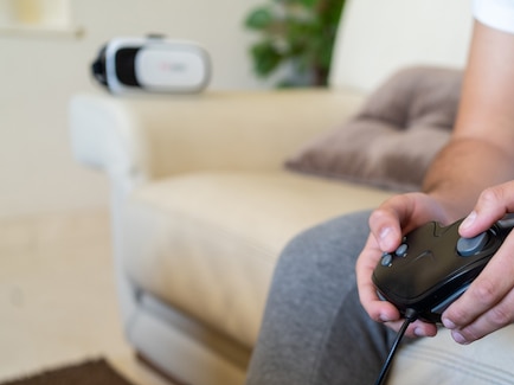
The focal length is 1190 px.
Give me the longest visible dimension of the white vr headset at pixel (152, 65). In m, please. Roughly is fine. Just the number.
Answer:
0.2
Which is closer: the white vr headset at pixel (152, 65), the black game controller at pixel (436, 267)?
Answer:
black game controller
